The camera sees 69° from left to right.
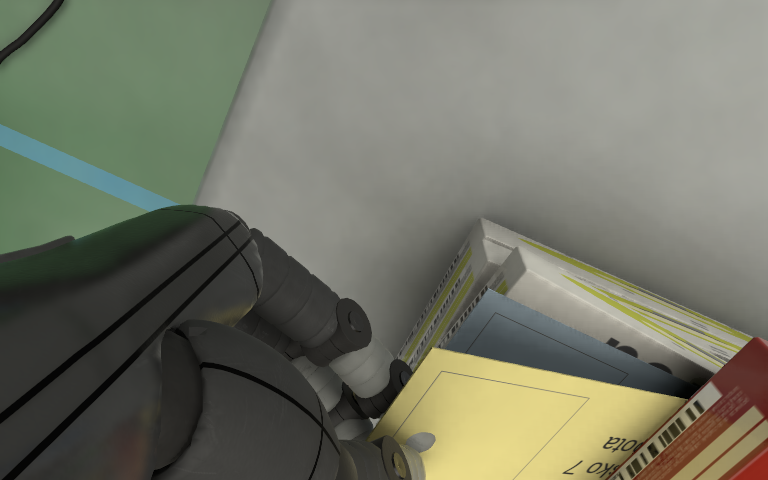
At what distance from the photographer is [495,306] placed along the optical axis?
0.168 meters

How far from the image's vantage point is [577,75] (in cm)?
18.4

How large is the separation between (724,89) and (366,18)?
119mm

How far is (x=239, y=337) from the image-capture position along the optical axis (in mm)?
82

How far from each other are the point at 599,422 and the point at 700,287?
9.0cm

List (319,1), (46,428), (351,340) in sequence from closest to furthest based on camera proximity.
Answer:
(46,428), (351,340), (319,1)

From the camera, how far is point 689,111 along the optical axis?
0.188 meters

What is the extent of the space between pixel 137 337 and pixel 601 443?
148mm

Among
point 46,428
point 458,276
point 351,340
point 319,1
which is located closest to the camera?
point 46,428

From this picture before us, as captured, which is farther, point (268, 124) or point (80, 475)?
point (268, 124)

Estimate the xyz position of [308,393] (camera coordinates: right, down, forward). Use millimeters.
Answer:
(-12, 24, 89)

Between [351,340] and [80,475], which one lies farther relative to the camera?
[351,340]

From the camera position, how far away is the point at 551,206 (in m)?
0.205

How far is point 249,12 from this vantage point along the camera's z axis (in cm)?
87.1

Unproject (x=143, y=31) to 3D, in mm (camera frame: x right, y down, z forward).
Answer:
(-380, -329, 888)

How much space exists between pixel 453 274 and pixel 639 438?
80mm

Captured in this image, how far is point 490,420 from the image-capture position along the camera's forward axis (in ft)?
0.485

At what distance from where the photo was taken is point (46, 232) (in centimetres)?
105.7

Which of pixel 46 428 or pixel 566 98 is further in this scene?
pixel 566 98

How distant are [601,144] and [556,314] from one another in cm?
6.5

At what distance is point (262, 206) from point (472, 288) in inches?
3.26

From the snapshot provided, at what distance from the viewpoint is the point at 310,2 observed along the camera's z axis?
6.93 inches

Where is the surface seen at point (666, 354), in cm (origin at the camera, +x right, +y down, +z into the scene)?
(8.8, 3.6, 17.5)
